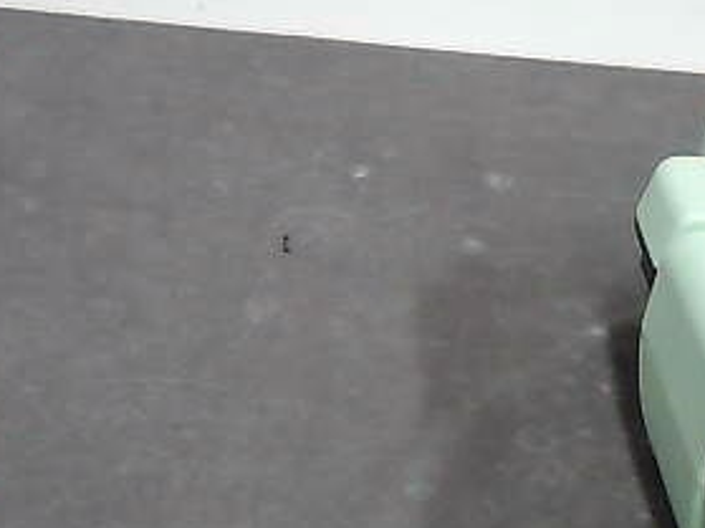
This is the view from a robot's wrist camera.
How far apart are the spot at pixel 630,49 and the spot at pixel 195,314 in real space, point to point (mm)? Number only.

404

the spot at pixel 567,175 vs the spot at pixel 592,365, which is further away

spot at pixel 567,175

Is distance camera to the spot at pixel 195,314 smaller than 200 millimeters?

no

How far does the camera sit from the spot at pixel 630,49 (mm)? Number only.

710

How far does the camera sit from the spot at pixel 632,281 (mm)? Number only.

453

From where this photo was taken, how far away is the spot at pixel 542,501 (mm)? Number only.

325

